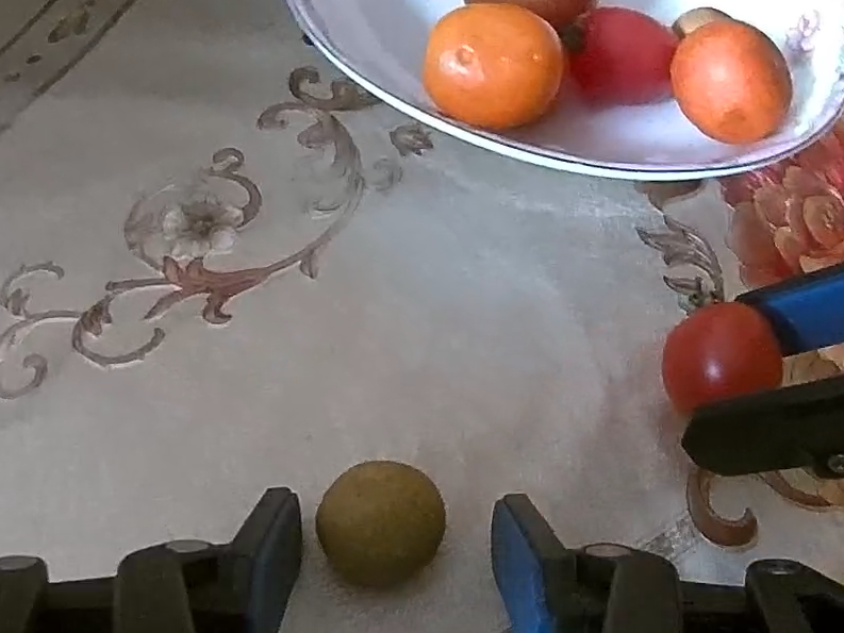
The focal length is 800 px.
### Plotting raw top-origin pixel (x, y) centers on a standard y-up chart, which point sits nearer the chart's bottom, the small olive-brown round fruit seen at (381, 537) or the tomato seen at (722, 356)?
the tomato

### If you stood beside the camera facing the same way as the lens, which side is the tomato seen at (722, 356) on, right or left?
right

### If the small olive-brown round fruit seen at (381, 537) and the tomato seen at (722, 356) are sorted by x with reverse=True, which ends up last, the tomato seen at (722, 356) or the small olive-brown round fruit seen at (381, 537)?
the small olive-brown round fruit

